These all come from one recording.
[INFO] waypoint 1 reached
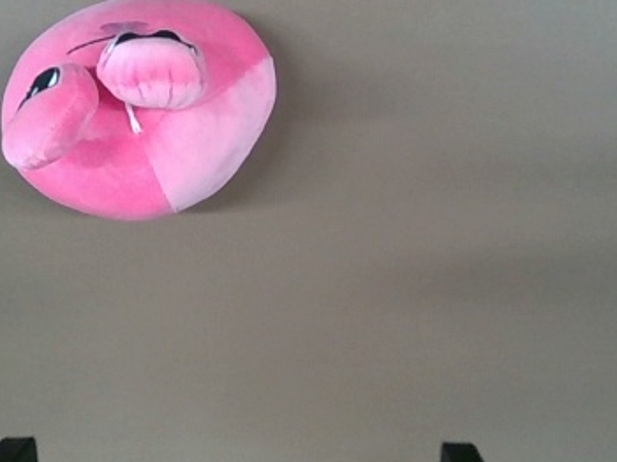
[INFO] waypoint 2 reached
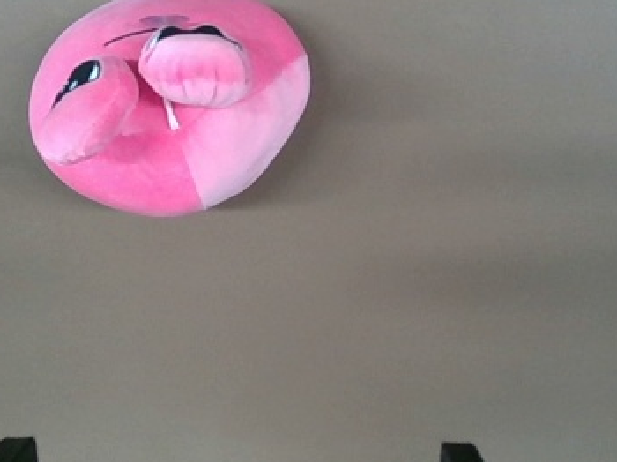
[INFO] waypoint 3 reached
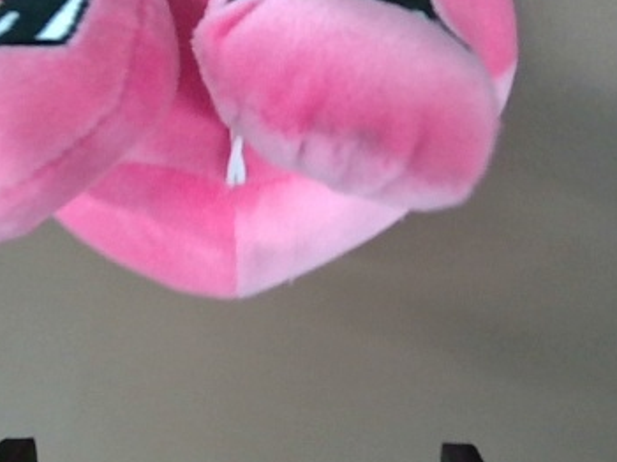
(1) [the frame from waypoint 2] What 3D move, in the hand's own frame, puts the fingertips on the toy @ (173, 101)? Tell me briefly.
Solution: The toy @ (173, 101) is 47 millimetres to the left, 92 millimetres up and 194 millimetres forward.
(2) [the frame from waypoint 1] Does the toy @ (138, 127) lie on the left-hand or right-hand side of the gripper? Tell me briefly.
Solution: Left!
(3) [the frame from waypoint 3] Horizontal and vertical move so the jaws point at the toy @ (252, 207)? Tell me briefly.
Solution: It needs 2 millimetres to the right and 60 millimetres up.
